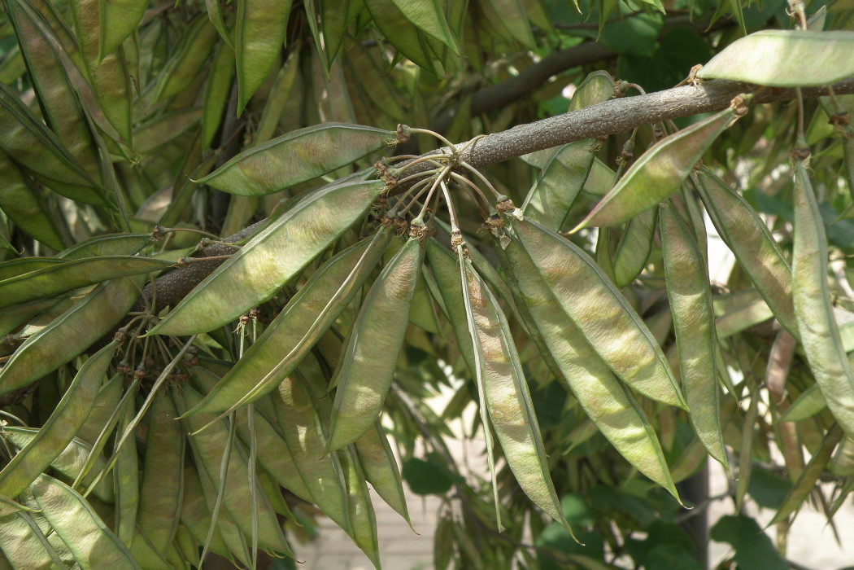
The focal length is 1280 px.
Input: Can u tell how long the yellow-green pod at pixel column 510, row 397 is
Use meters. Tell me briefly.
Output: Around 0.090 m long.
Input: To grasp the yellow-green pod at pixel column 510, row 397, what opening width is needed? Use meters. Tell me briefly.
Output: Probably around 0.013 m.
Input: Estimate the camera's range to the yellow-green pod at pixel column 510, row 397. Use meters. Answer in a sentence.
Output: The depth is 0.391 m.
